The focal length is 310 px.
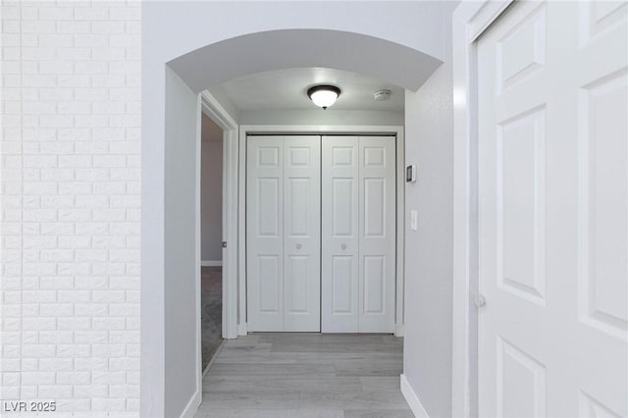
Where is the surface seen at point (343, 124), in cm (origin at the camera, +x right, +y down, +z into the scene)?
(30, -86, 316)

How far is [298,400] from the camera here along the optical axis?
2051 millimetres

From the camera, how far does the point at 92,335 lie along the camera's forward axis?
1.59 metres

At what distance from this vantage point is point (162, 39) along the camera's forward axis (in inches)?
61.2

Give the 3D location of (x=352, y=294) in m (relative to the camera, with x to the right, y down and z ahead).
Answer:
(0.40, 0.89, 3.25)

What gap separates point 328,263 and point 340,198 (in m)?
0.69

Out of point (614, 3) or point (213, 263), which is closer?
point (614, 3)

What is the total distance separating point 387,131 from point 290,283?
1.84 metres

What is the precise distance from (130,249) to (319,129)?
6.93 ft

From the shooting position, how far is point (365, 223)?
324cm

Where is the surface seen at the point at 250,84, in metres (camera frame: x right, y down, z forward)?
(-0.51, -1.01, 2.54)

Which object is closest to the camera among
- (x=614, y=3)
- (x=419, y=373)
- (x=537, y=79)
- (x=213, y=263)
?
(x=614, y=3)

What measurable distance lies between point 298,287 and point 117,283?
75.9 inches

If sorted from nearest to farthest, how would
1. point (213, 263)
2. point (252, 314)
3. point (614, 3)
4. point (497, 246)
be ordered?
1. point (614, 3)
2. point (497, 246)
3. point (252, 314)
4. point (213, 263)

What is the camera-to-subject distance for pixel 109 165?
62.4 inches

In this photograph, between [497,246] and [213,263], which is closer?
[497,246]

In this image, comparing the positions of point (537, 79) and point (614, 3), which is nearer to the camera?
point (614, 3)

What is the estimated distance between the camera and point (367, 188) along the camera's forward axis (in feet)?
10.6

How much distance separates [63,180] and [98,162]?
0.20m

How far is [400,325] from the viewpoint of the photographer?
3.17 m

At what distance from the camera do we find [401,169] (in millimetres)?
3195

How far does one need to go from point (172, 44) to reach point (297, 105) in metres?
1.60

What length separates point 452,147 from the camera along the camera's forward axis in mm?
1446
